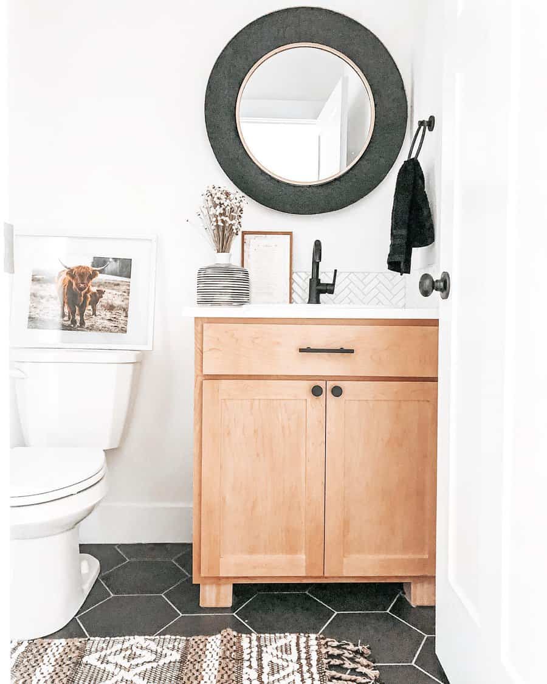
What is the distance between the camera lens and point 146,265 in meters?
2.28

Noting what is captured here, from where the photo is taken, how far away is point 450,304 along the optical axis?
138cm

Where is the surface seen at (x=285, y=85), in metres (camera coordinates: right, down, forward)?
(0.05, -0.97, 2.24)

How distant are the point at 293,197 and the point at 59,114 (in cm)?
94

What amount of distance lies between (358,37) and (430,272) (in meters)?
0.96

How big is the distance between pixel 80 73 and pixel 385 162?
1.21m

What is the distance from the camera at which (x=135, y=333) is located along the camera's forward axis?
228 centimetres

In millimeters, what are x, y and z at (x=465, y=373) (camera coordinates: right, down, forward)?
(412, 66, 1269)

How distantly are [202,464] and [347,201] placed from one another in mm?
1163

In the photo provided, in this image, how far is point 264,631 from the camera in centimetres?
163

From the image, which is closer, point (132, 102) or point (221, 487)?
point (221, 487)

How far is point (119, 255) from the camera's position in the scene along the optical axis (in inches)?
89.6

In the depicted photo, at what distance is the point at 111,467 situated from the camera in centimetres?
232

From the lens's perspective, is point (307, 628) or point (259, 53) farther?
point (259, 53)

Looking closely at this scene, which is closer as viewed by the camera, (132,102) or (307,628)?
(307,628)

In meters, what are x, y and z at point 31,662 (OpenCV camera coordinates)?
(-0.60, 0.79, 1.46)

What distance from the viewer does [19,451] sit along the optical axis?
6.01ft

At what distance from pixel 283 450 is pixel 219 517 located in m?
0.27

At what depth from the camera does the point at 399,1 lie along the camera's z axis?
90.0 inches

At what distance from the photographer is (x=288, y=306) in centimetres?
186

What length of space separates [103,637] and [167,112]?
1.80 meters
